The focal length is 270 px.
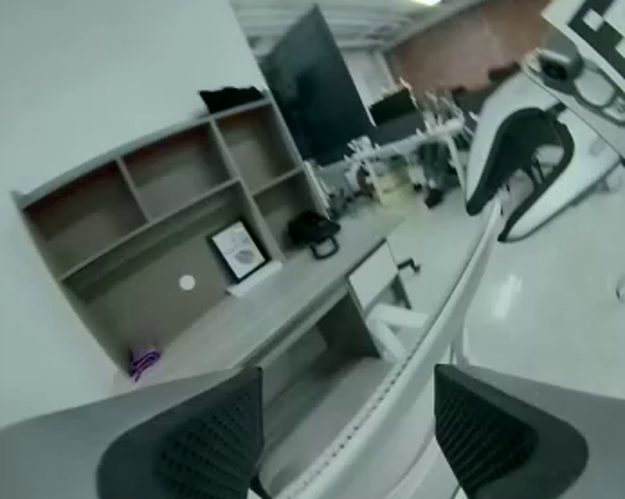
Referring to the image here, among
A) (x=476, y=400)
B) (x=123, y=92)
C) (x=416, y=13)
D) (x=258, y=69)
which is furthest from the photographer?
(x=416, y=13)

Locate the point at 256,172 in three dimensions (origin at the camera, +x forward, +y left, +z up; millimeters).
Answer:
(1046, 223, 300)

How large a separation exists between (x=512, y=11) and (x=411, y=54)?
6.787 ft

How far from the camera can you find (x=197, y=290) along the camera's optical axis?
936 millimetres

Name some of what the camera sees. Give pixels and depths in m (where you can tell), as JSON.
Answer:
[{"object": "chair", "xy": [402, 386]}, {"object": "worktop", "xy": [274, 305], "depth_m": 0.737}]

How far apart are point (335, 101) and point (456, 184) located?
226.7 centimetres

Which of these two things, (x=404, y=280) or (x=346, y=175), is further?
(x=346, y=175)

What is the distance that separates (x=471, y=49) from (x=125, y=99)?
5446 mm

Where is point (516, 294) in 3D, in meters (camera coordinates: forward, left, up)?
(1.150, -1.031, -0.249)

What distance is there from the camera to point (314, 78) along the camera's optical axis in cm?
128.1

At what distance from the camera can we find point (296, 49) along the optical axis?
1256 mm

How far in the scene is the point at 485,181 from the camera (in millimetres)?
168

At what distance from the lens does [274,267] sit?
3.235ft

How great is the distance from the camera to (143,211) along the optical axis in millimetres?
734

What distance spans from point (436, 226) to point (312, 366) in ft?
5.888

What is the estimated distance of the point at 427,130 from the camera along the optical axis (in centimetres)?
244.5

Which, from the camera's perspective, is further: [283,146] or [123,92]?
[283,146]

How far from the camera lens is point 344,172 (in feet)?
13.880
